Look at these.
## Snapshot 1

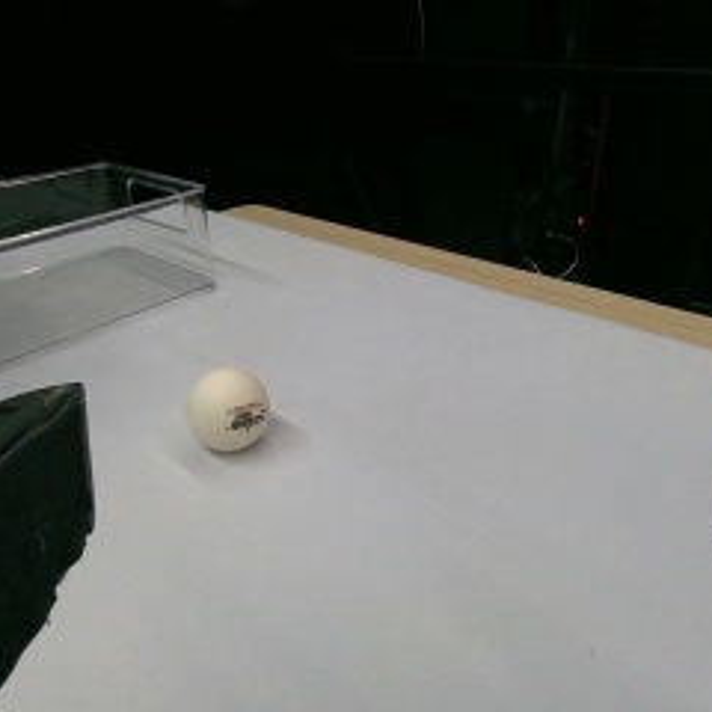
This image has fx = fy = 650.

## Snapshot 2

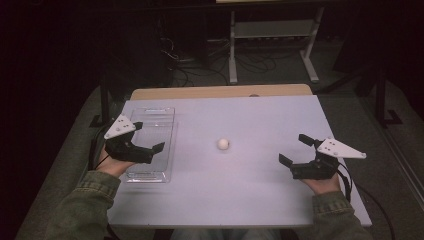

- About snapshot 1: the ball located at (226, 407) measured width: 4 cm
